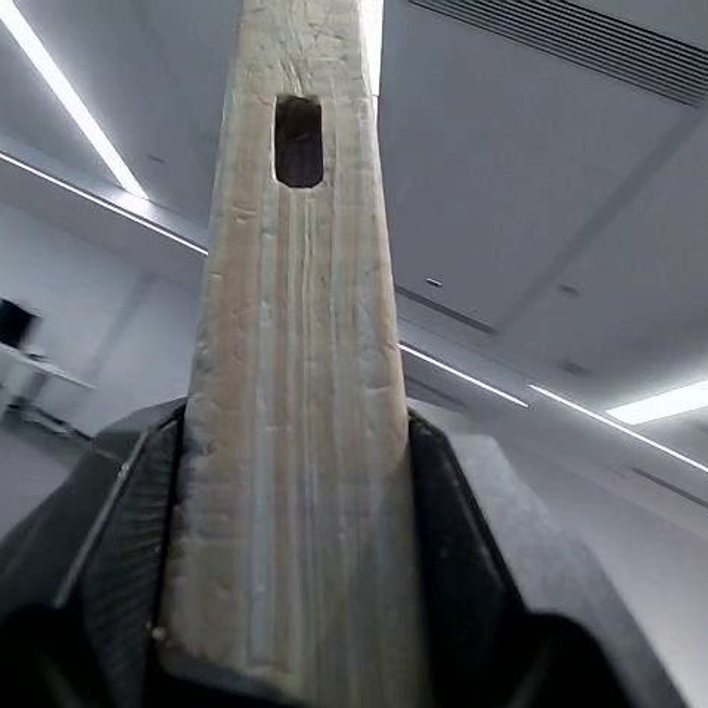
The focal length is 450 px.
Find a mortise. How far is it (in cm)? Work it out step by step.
Position in the image: (298, 140)
Edge pixels: (273, 142), (322, 140)
Apparent span = √((322 − 273)² + (142 − 140)²) = 49 px
Real span ≈ 1.2 cm
Depth = focal length × real span ÷ apparent span = 450 × 1.2 ÷ 49 = 11.0 cm
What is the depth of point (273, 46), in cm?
11.8
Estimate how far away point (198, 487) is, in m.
0.08
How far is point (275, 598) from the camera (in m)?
0.07
